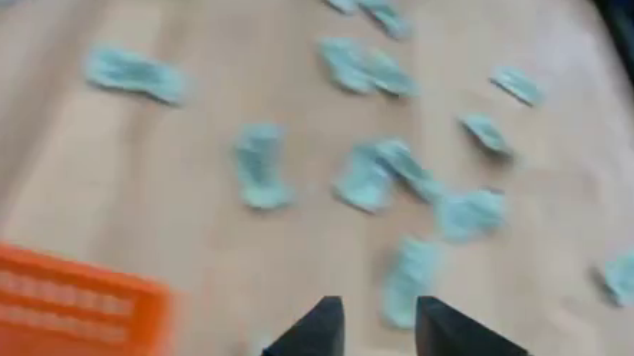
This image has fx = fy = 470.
Input: How far does the TCP still need to travel forward to reach the level of the orange tray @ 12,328 in metres? Digits only.
Output: 0.070
Input: Shift needed to aim at the pale green sachet @ 121,69, excluding any forward motion in metres?
Output: left 0.138, up 0.052
Input: Question for the scene: gripper goes 0.08 meters ahead in its facing direction — is the pale green sachet @ 121,69 still beyond it? Reply YES or NO.
Output: YES
Input: Checking alignment with the orange tray: does the arm go left or right?
Output: left
Input: In the tool frame, what's the up-or-down component of the offset to the orange tray from the tool axis in metres?
Output: down 0.047
